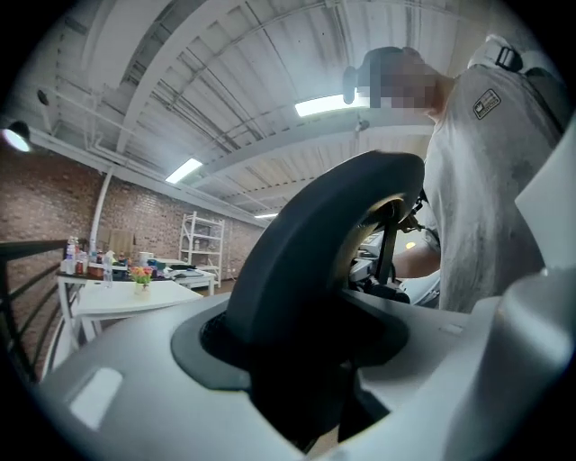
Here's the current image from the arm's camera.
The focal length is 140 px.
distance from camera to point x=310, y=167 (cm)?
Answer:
288.0 centimetres
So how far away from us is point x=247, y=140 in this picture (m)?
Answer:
2.095 metres
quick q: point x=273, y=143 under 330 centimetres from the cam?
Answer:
Yes
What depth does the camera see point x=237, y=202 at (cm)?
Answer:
440.2 centimetres
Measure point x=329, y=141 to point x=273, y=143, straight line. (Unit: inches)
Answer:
34.5 inches
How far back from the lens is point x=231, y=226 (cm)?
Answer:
491.1 centimetres
